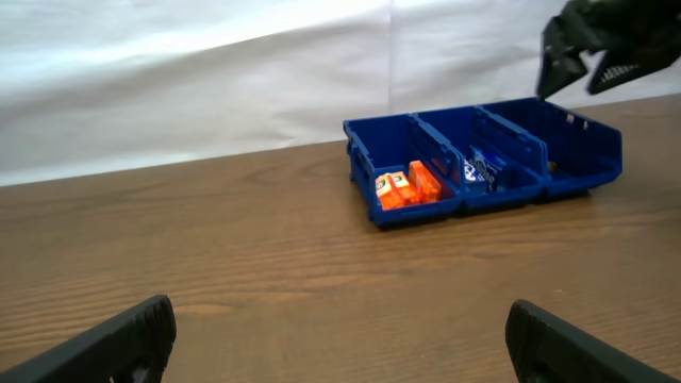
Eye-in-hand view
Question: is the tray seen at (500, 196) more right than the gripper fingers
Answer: yes

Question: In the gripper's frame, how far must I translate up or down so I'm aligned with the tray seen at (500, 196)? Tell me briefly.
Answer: Move the gripper 0.10 metres down.

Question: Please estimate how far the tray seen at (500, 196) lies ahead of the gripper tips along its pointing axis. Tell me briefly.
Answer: The tray seen at (500, 196) is 0.29 metres ahead.

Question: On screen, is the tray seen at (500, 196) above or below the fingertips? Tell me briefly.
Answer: In the picture, the tray seen at (500, 196) is above the fingertips.

